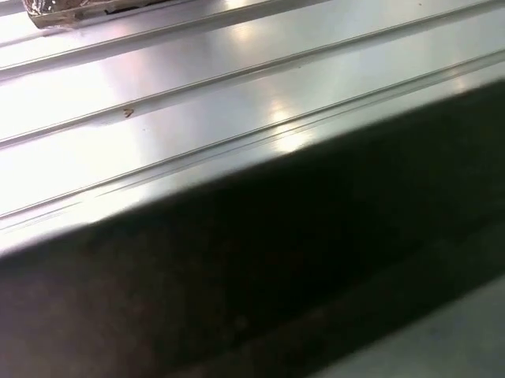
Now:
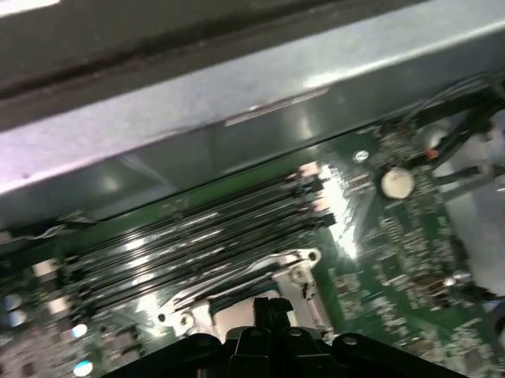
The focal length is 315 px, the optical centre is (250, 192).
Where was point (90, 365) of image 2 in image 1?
out of view
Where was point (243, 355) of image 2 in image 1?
on the gripper
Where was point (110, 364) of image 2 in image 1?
out of view
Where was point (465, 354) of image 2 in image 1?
out of view
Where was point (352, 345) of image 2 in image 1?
on the gripper
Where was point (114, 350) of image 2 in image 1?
out of view
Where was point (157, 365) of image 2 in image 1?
on the gripper
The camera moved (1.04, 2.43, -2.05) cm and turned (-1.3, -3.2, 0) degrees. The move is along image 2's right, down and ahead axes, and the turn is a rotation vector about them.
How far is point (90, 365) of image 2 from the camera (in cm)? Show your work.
Match in image 1: out of view, so can't triangulate
Depth ≈ 16.4 cm
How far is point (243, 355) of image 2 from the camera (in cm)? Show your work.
Match in image 1: it moves with the camera, so can't triangulate
Depth ≈ 9.4 cm
